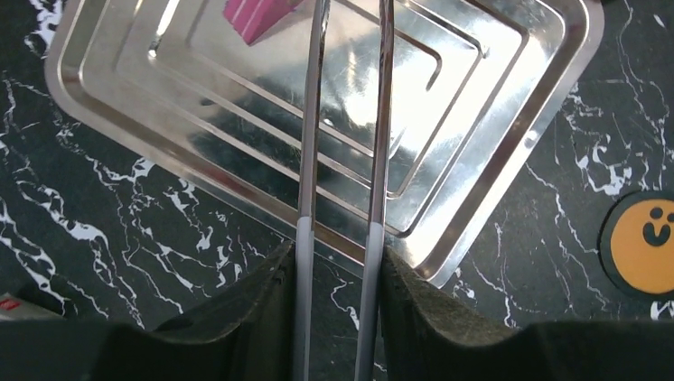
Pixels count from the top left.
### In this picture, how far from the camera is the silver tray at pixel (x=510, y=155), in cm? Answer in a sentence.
The z-distance from the camera to the silver tray at pixel (x=510, y=155) is 28.5 cm.

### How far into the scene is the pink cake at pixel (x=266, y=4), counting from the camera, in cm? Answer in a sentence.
The pink cake at pixel (x=266, y=4) is at a depth of 28.6 cm.

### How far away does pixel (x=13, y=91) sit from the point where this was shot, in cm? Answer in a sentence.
The distance between the lens and pixel (x=13, y=91) is 31.6 cm.

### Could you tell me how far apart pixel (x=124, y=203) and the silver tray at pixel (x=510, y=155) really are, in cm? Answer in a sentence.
Pixel (x=124, y=203) and the silver tray at pixel (x=510, y=155) sit about 30.6 cm from each other.

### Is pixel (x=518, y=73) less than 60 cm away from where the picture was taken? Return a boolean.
true

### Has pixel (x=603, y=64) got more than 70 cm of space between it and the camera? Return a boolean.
false

